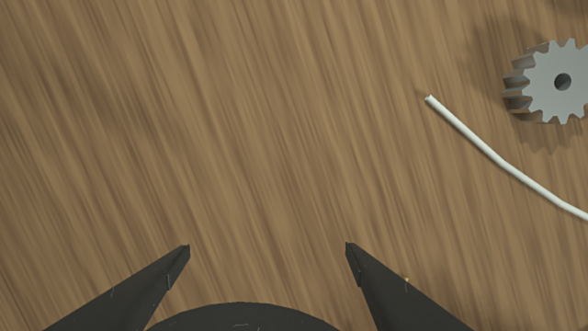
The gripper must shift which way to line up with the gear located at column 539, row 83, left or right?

right

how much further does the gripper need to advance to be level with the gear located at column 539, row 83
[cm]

4.5 centimetres

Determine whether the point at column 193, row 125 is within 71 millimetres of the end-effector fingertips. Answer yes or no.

no

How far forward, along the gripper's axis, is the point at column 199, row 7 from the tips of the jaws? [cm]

6.4 centimetres

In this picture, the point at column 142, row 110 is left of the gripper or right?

left

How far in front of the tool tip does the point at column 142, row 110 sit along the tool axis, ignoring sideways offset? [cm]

6.0 centimetres

